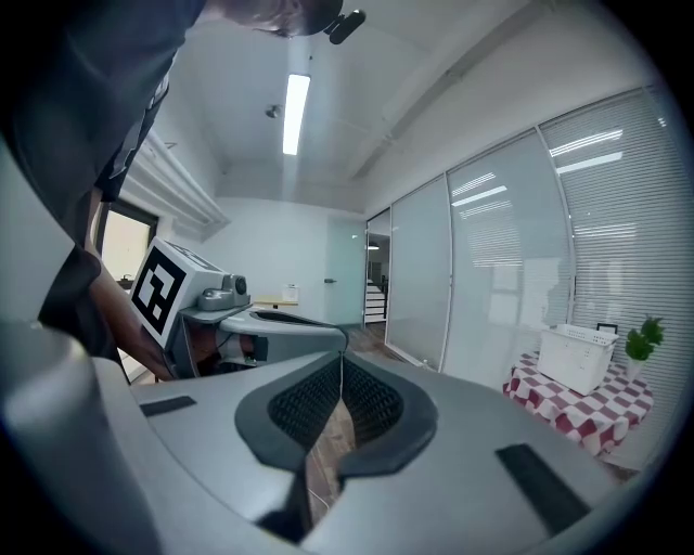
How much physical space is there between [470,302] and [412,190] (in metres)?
1.717

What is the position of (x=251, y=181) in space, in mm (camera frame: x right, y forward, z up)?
(-1974, 2890, 1927)

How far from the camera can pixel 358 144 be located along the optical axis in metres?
2.526

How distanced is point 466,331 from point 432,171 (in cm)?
193.5

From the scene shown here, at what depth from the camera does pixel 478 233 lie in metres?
1.287

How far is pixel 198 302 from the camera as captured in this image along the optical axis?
11.1cm

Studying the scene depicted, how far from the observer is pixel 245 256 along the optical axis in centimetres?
288.6

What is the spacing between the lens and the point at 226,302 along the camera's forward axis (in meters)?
0.133

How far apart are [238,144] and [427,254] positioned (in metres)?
3.730

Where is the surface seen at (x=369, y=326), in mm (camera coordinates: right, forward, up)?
(544, 3595, -1218)

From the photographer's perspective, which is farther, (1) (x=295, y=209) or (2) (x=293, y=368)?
(1) (x=295, y=209)

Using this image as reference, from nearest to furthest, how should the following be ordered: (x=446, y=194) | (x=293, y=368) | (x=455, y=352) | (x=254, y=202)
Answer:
(x=293, y=368)
(x=455, y=352)
(x=446, y=194)
(x=254, y=202)

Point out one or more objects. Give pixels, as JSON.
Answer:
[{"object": "ceiling strip light", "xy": [294, 113]}]

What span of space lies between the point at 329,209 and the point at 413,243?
6.682ft

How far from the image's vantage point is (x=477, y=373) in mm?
1162

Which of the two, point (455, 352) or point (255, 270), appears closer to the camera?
point (455, 352)

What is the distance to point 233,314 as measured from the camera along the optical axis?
13.1cm

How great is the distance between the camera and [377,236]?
131.70 inches
